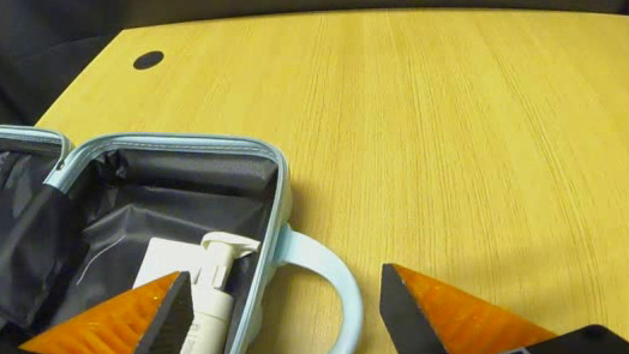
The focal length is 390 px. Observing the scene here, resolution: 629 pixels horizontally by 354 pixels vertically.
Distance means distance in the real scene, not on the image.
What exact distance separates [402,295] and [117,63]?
0.634 meters

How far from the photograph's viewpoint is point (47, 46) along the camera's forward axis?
601mm

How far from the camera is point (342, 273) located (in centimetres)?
28.6

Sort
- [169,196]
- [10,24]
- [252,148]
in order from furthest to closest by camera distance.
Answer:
[10,24] > [169,196] > [252,148]

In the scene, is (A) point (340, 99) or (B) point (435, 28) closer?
(A) point (340, 99)

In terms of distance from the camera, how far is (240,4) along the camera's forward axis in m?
0.564

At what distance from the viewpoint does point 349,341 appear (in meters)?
0.258

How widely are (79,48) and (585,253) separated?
2.875 ft

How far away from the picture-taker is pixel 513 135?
399 millimetres

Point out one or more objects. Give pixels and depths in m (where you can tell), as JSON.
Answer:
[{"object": "white pump bottle", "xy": [197, 325]}, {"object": "yellow wooden table", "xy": [473, 150], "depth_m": 0.391}]

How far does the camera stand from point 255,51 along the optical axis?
0.552 meters

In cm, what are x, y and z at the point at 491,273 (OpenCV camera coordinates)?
(15.3, 10.0, 30.1)

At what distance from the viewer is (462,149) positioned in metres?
0.394

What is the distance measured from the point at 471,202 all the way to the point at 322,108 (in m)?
0.216

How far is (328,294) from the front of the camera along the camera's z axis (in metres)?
0.315

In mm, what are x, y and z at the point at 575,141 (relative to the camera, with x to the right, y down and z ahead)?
(313, -32, 381)

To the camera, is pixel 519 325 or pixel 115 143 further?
pixel 115 143

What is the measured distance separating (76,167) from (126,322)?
0.296 metres
